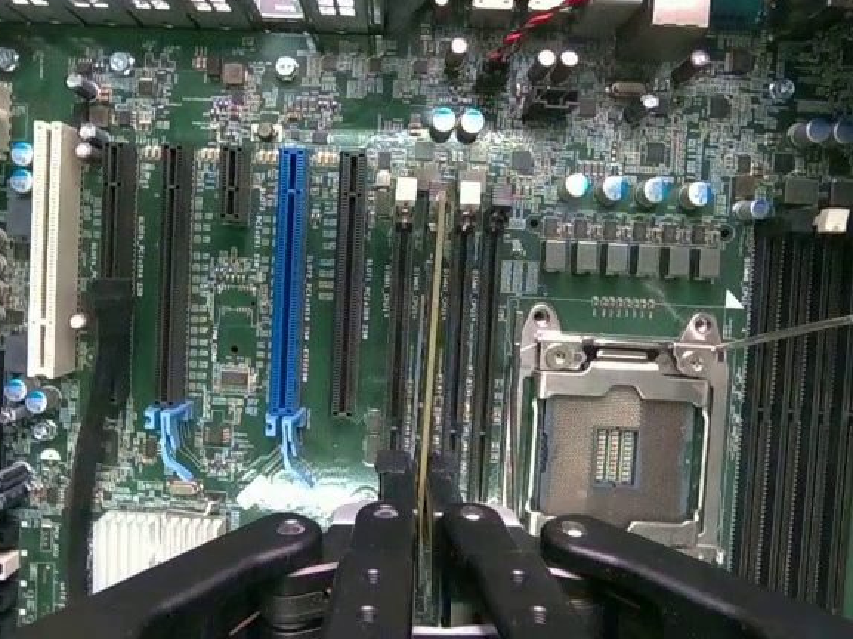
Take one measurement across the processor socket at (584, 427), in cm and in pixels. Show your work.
True span ~ 7.7 cm
Edges: (507, 423), (725, 437)
Span in the image = sqrt((725 - 507)**2 + (437 - 423)**2) = 218 px
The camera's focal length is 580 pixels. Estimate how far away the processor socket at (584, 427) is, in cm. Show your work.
Depth = focal length * true span / span in the image = 580 * 7.7 / 218 = 20.5 cm
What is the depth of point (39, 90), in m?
0.206
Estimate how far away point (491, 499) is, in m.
0.204
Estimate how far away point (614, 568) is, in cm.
9.1
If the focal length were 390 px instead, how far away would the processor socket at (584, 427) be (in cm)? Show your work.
Depth = focal length * true span / span in the image = 390 * 7.7 / 218 = 13.8 cm
